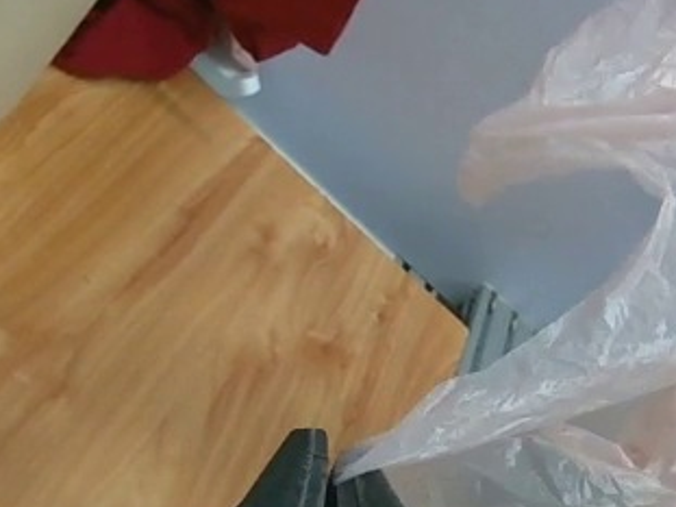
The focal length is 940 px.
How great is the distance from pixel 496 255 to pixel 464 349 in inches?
4.41

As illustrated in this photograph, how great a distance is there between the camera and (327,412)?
0.674 m

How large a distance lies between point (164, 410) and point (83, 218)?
0.471 feet

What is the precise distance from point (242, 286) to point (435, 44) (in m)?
0.278

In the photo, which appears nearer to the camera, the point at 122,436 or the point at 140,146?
the point at 122,436

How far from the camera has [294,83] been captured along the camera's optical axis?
2.833 feet

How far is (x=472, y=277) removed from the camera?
0.926 metres

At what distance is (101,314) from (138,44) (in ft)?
0.770

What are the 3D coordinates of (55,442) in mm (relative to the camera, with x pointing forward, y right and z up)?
(513, -157, -105)

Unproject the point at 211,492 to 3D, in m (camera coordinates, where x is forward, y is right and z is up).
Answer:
(0.565, -0.078, -0.147)

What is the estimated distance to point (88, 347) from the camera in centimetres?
56.8

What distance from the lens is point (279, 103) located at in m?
0.874

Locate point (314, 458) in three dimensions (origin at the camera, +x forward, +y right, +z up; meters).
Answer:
(0.128, -0.003, -0.028)

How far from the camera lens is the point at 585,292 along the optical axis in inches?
35.52

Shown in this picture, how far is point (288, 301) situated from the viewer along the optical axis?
0.717 metres

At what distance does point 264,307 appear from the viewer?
0.695 meters

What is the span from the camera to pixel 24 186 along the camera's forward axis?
61.0 centimetres

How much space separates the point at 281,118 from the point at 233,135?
94 millimetres

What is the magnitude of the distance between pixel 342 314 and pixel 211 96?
8.60 inches
